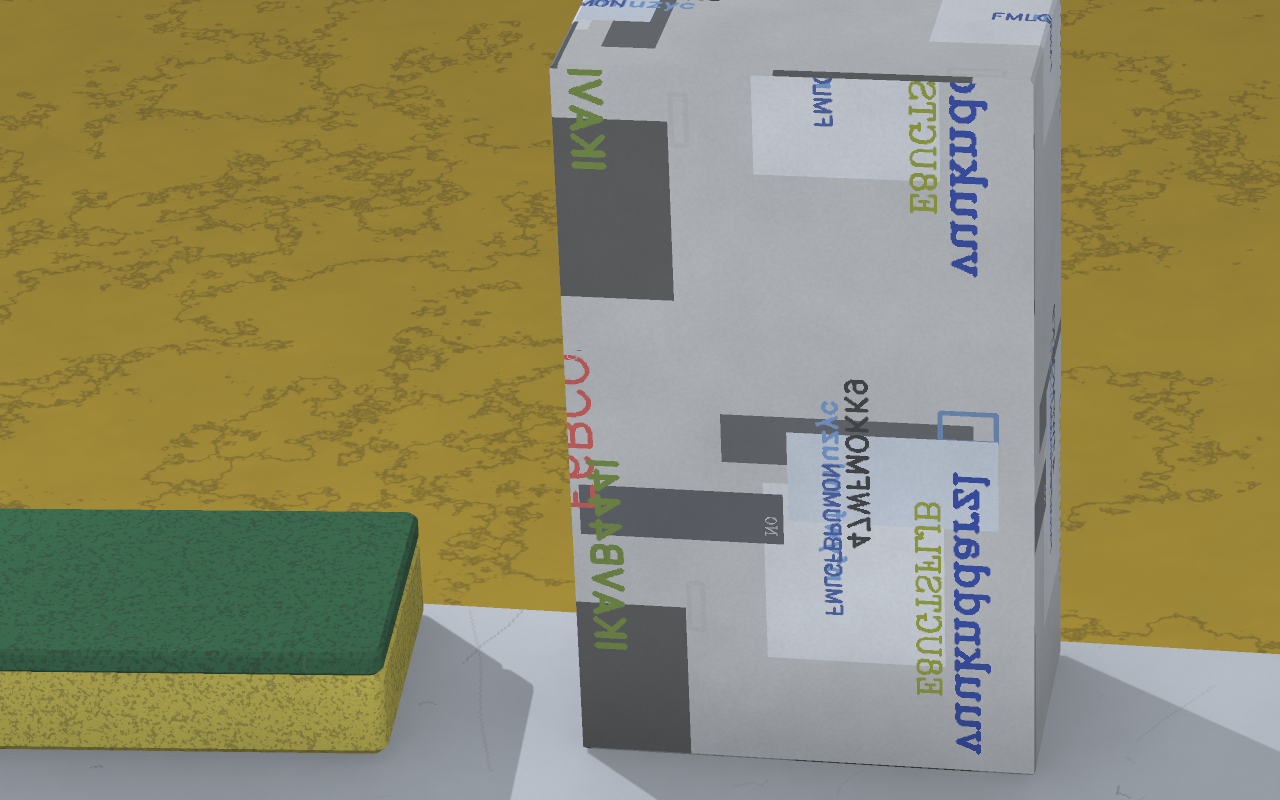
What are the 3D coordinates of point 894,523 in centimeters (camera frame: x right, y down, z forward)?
(5.6, 2.7, 108.6)

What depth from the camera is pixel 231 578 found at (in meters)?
1.150

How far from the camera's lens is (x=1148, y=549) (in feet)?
8.891

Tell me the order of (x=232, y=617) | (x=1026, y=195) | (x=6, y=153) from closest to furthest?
(x=1026, y=195) → (x=232, y=617) → (x=6, y=153)

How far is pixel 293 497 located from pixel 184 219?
401mm

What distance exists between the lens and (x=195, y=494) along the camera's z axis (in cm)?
281.1

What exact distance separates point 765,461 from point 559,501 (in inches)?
67.12

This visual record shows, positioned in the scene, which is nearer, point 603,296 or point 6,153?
point 603,296

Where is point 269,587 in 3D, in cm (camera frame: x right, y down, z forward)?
(-8.7, 4.4, 114.5)

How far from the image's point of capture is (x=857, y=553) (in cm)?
109.1

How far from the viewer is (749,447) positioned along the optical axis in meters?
1.083

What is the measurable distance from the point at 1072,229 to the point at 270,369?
52.1 centimetres

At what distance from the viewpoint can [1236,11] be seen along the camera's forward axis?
339.8cm

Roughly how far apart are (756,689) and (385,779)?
0.287ft

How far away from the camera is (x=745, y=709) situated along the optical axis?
1114 millimetres

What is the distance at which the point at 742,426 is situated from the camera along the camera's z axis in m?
1.081

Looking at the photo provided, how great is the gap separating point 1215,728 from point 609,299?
0.177 meters

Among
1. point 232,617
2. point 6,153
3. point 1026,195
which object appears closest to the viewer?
point 1026,195

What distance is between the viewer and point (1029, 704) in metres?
1.100

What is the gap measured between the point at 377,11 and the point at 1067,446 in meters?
0.824

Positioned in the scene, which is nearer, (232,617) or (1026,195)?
(1026,195)

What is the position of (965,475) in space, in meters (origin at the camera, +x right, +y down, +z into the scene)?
(0.072, 0.017, 1.077)
